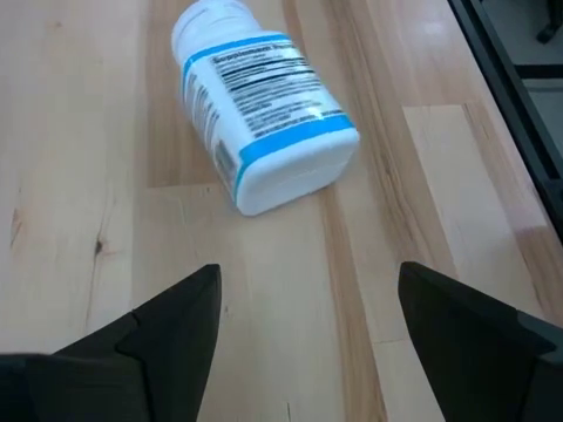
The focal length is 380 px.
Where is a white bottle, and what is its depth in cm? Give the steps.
Position in the image: (263, 101)
Edge pixels: (195, 128), (311, 67)
Size in the image = √((311 − 195)² + (128 − 67)²) = 131 px
True size ≈ 5.0 cm
Depth = focal length × true size ÷ size in the image = 380 × 5.0 ÷ 131 = 14.5 cm
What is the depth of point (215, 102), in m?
0.133
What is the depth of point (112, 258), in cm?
14.6
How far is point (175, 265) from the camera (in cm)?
14.6
